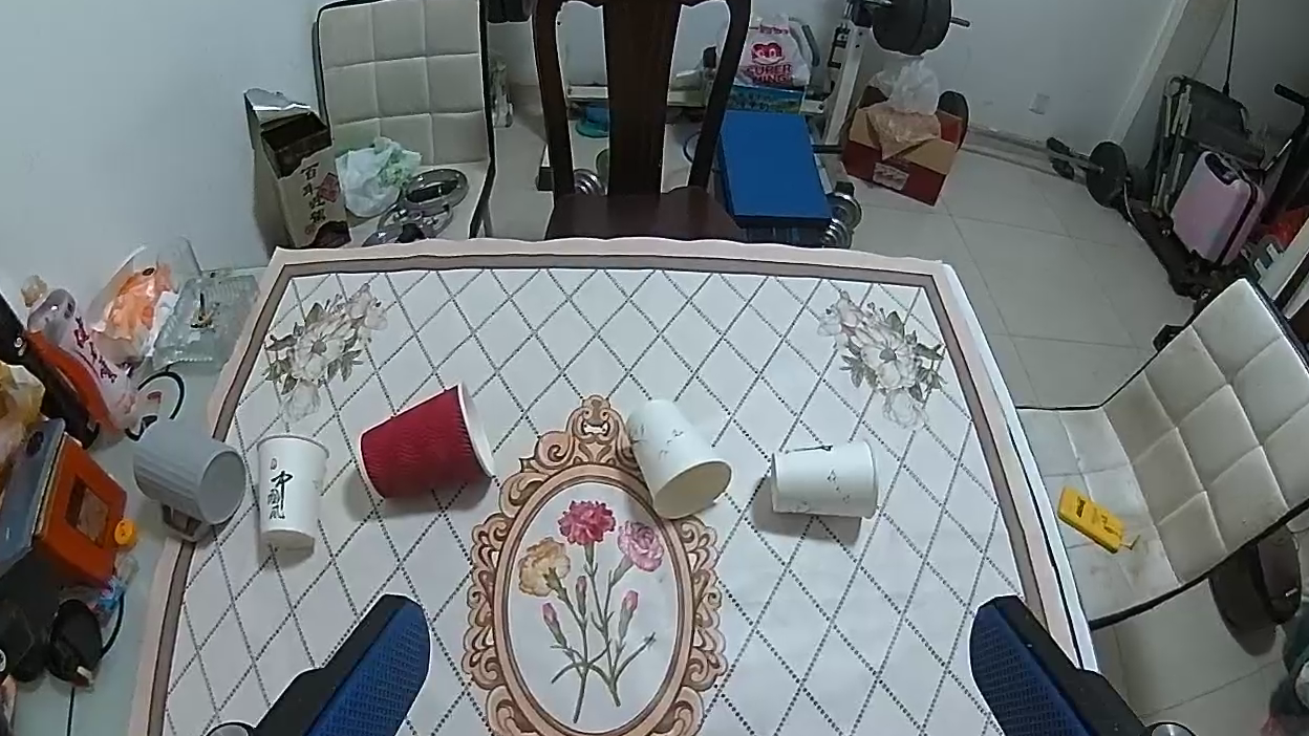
**Question:** Scanning the photo from the right edge inward, does the smaller white cup at column 830, row 481 show up later than the red ribbed paper cup at column 433, row 444? Answer in JSON.
**Answer:** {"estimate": "no"}

**Question:** Viewed upside down, would the red ribbed paper cup at column 433, row 444 look lower in the photo than the barbell at column 911, row 3? Answer in JSON.
**Answer:** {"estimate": "no"}

**Question:** If a vertical line swept across the image from left to right, which would it hit last: the red ribbed paper cup at column 433, row 444 or the smaller white cup at column 830, row 481? Answer in JSON.
**Answer:** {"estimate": "the smaller white cup"}

**Question:** Lowering the maximum range of a depth filter until one of the barbell at column 911, row 3 or the smaller white cup at column 830, row 481 is dropped, which goes first? Answer in JSON.
**Answer:** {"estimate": "the barbell"}

**Question:** Where should a robot be, left or right of the barbell at column 911, row 3, to push it away from the side edge of the picture it's nearest? Answer in JSON.
**Answer:** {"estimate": "right"}

